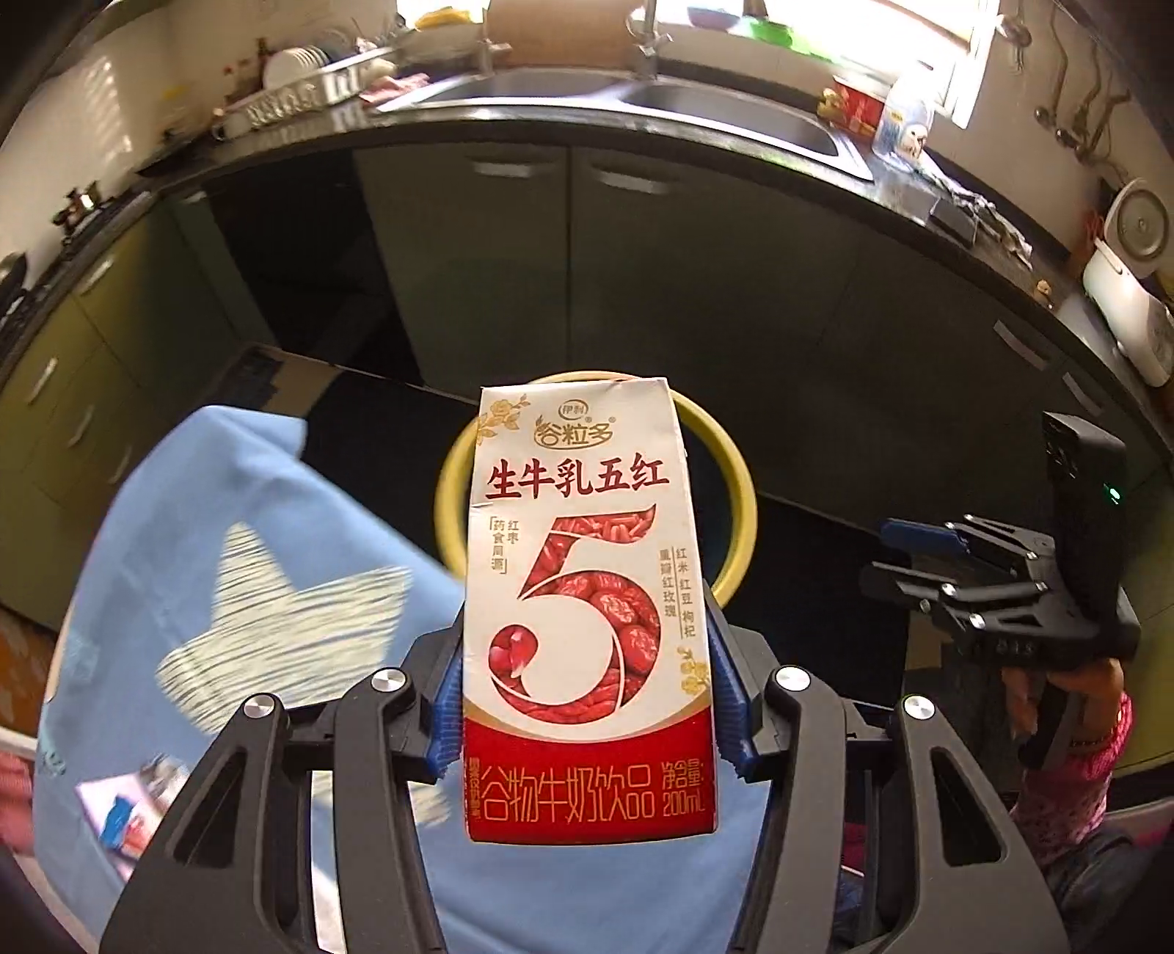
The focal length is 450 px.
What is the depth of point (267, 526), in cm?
26.1
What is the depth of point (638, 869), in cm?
17.8
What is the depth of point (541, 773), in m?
0.08
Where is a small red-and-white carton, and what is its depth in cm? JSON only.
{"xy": [588, 707], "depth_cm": 8.5}
